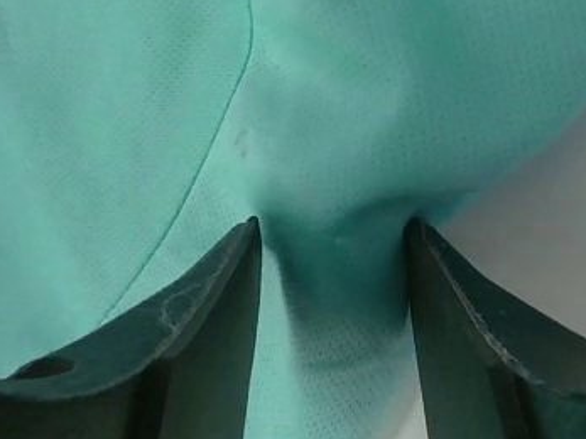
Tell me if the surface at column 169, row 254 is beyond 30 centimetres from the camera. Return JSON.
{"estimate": false}

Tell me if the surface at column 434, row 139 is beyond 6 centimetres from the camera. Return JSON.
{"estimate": true}

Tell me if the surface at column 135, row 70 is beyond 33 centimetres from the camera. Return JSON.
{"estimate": false}

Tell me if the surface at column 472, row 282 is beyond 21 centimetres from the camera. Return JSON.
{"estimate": false}

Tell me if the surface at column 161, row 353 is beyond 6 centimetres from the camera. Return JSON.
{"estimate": true}

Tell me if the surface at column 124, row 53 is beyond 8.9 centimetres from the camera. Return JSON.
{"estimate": true}

